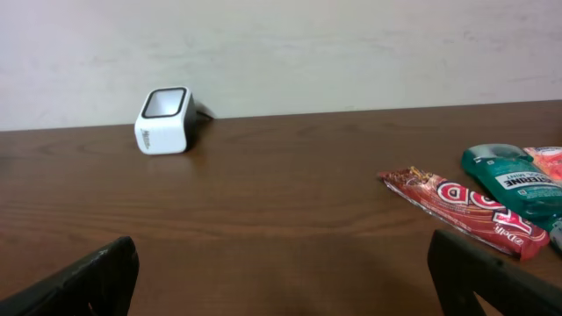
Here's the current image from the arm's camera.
1. Should the hand be moved left or right to match up with the red wrapper seen at 480,218?
Right.
2. Distance the end effector must still advance to draw level with the red wrapper seen at 480,218?
16.2 cm.
